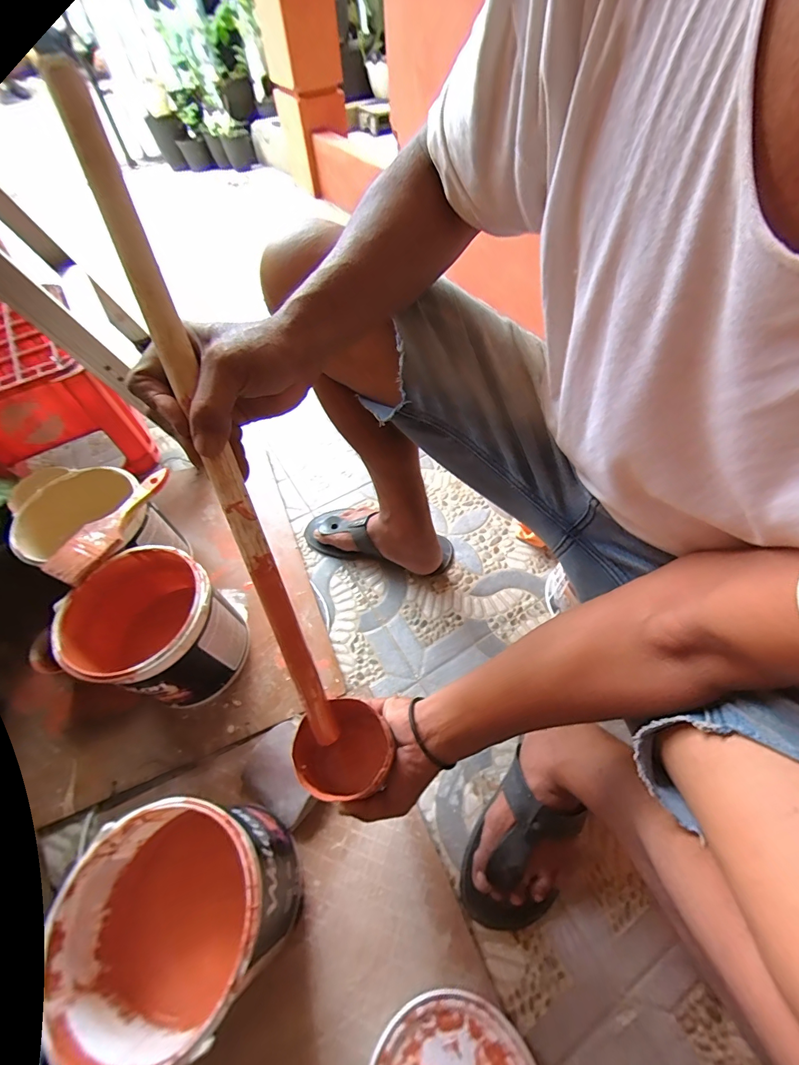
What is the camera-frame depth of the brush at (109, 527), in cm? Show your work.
Edge pixels: (46, 574), (169, 471)
Physical size across the view ≈ 22.8 cm
Apparent size = √((169 − 46)² + (574 − 471)²) = 160 px
Focal length ≈ 410 px
Depth = focal length × physical size ÷ apparent size = 410 × 22.8 ÷ 160 = 58.4 cm
